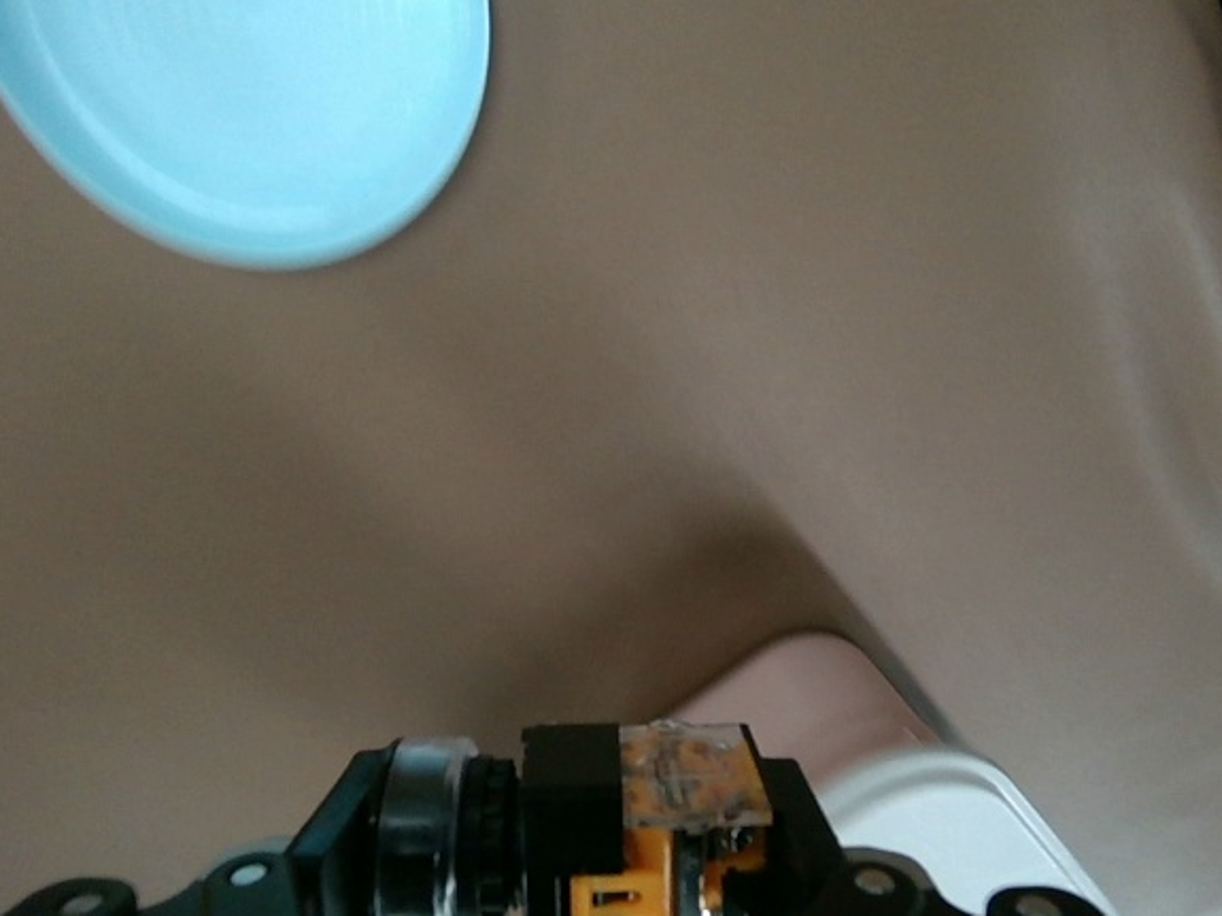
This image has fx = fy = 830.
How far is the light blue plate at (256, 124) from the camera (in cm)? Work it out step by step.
Physical size ≈ 16.8 cm
Opposite edges: (22, 127), (472, 127)
Size in the image = 472 - 22 = 450 px
Depth = focal length * physical size / size in the image = 830 * 16.8 / 450 = 31.0 cm
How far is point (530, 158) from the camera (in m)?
0.359
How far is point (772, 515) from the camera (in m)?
0.463
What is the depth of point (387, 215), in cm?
34.5
